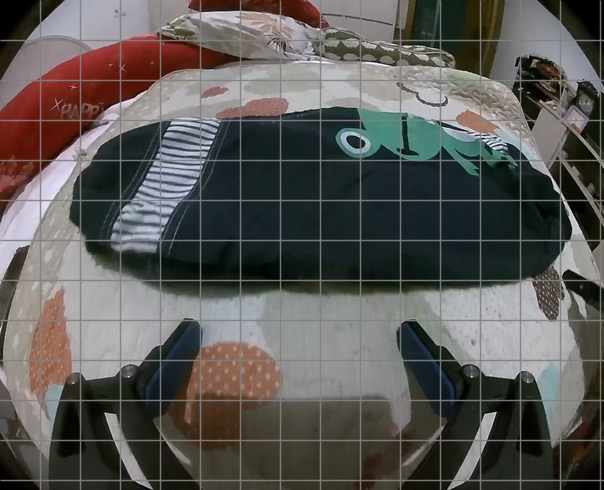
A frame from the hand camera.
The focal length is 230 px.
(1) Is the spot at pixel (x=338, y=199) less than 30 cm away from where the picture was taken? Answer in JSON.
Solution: {"answer": true}
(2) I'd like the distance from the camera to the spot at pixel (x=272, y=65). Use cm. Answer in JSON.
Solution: {"answer_cm": 39.7}
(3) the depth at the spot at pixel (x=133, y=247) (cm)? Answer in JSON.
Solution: {"answer_cm": 9.4}
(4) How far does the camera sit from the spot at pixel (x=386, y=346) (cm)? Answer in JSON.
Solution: {"answer_cm": 9.7}
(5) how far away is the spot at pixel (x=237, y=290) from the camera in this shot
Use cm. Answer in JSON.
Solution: {"answer_cm": 11.2}
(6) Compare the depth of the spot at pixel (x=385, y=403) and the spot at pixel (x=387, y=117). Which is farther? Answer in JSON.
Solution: {"answer": "spot at pixel (x=387, y=117)"}
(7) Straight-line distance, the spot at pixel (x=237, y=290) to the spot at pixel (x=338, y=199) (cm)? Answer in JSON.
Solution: {"answer_cm": 7.1}
